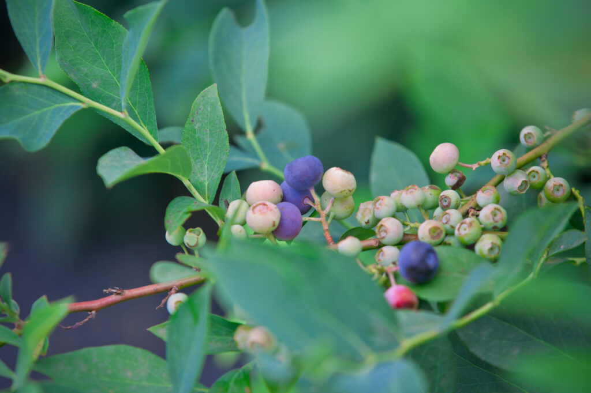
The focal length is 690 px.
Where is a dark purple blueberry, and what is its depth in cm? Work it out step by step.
Position in the image: (418, 262)
Edge pixels: (413, 241), (422, 282)
Apparent size = √((422 - 413)² + (282 - 241)²) = 42 px
Real size ≈ 1.2 cm
Distance = focal length · real size / apparent size = 690 · 1.2 / 42 = 19.7 cm
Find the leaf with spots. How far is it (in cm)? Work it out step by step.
Position in the image: (206, 142)
Edge pixels: (206, 88), (209, 202)
Apparent size = √((209 - 206)² + (202 - 88)²) = 114 px
Real size ≈ 3.9 cm
Distance = focal length · real size / apparent size = 690 · 3.9 / 114 = 23.6 cm
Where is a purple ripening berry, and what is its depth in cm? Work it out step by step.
Position in the image: (303, 172)
Edge pixels: (285, 177), (322, 166)
Apparent size = √((322 - 285)² + (177 - 166)²) = 39 px
Real size ≈ 1.3 cm
Distance = focal length · real size / apparent size = 690 · 1.3 / 39 = 23.0 cm
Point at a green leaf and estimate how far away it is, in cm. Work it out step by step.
Position in the image: (306, 297)
Edge pixels: (209, 256), (399, 336)
Apparent size = √((399 - 209)² + (336 - 256)²) = 206 px
Real size ≈ 5.0 cm
Distance = focal length · real size / apparent size = 690 · 5.0 / 206 = 16.7 cm
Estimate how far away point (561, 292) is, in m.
0.217
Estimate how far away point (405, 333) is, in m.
0.184
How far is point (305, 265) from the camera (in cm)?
17.0
